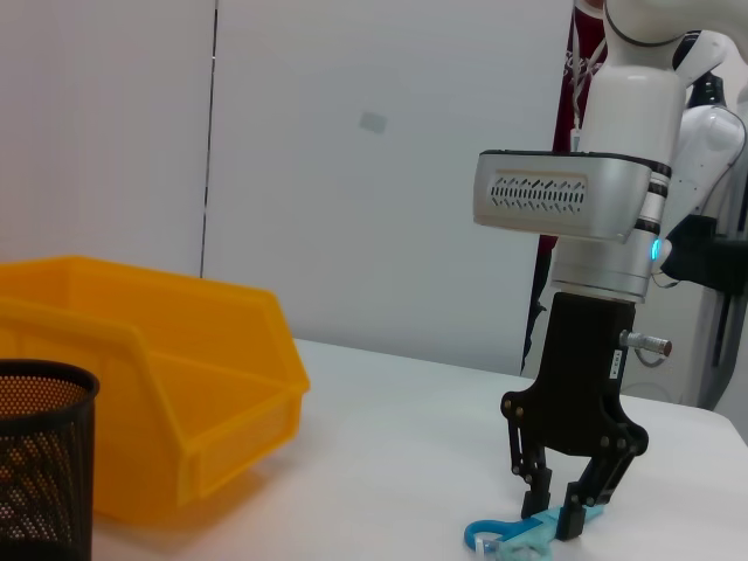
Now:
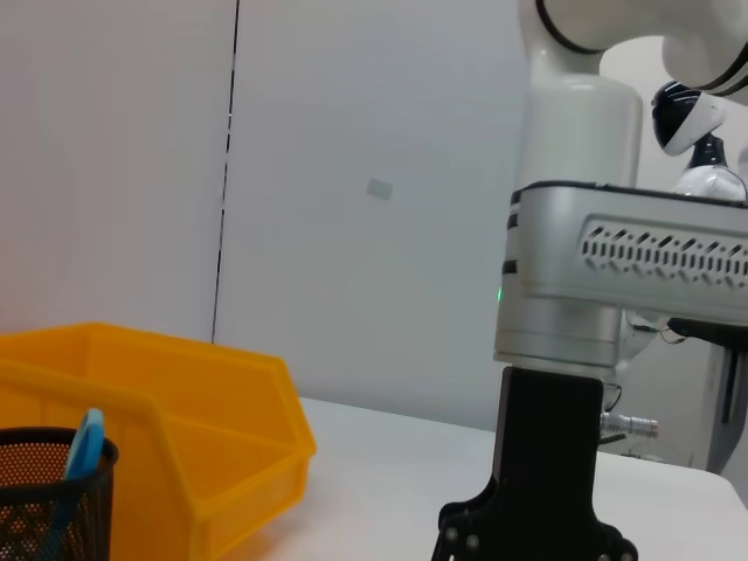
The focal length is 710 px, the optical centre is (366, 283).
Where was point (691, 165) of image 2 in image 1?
[690, 105]
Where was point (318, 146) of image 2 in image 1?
[309, 75]
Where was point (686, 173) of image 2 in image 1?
[685, 113]
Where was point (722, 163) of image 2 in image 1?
[721, 102]
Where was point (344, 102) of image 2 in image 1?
[336, 27]
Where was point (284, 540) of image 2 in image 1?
[277, 477]
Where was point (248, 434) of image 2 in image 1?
[238, 370]
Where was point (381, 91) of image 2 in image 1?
[376, 15]
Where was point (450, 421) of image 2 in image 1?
[444, 361]
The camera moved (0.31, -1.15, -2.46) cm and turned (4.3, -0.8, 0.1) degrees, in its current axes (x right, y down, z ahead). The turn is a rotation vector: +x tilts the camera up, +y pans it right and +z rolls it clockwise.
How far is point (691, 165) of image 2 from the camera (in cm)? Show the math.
Same point in image 1: (690, 105)
Lens distortion: small
Corrected for the turn = (690, 105) rotated by (-4.3, 0.8, -0.1) degrees = (697, 159)
Disparity in x = 697 - 691 = 6 px, too small to triangulate
Estimated depth ~ 199.5 cm
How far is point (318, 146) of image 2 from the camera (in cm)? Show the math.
Same point in image 1: (309, 75)
Lens distortion: small
Corrected for the turn = (309, 75) rotated by (-4.3, 0.8, -0.1) degrees = (320, 132)
Disparity in y = 132 - 146 = -14 px
Pixels from centre = 132 - 283 = -151 px
Depth = (focal length * move down - pixels from centre * move ahead) / disparity = (710 * (-1.15) - (-151) * (-2.46)) / (-14) = (-816.5 - 371.46) / (-14) = -1187.96 / (-14) = 84.9 cm
